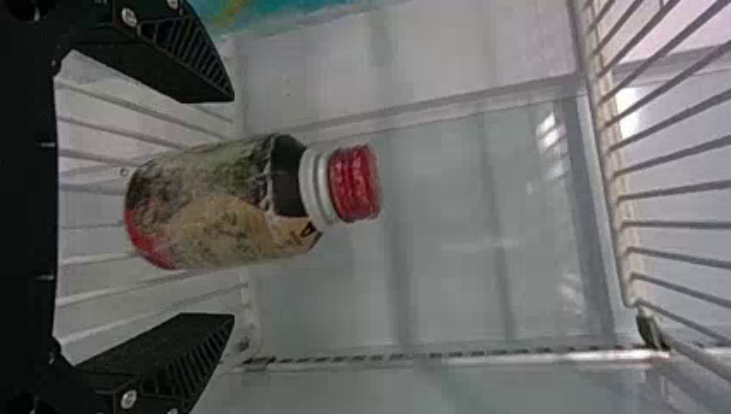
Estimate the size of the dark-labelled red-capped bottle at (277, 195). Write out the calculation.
Real span ~ 12.9 cm
Opposite edges: (124, 220), (378, 180)
Span in the image = sqrt((378 - 124)**2 + (220 - 180)**2) = 257 px
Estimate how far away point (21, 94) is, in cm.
8.2
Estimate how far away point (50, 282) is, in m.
0.086
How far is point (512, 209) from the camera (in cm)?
28.7
